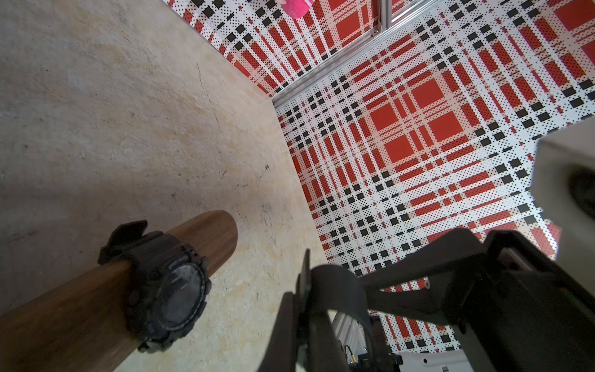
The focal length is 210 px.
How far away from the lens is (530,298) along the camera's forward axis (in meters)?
0.09

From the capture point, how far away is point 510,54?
603 millimetres

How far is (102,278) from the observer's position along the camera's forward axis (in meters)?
0.12

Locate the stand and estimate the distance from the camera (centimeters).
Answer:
(205,238), 18.6 centimeters

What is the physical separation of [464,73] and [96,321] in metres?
0.89

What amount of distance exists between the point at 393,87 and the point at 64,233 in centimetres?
81.5

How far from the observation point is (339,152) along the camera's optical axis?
76.8 centimetres

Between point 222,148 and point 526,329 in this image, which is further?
point 222,148

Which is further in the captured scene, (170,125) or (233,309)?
(170,125)

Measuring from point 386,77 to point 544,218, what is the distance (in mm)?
577

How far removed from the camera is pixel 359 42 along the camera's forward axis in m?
0.73

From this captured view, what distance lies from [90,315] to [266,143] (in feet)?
1.70

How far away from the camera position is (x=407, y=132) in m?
0.68

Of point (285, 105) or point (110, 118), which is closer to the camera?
point (110, 118)

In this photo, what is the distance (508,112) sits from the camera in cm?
59.1

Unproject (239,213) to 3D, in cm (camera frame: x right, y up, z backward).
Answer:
(-10.9, -5.0, -37.4)

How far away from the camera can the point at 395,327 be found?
2.180ft

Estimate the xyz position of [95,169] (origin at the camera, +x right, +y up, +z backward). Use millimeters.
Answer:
(-201, 13, -205)
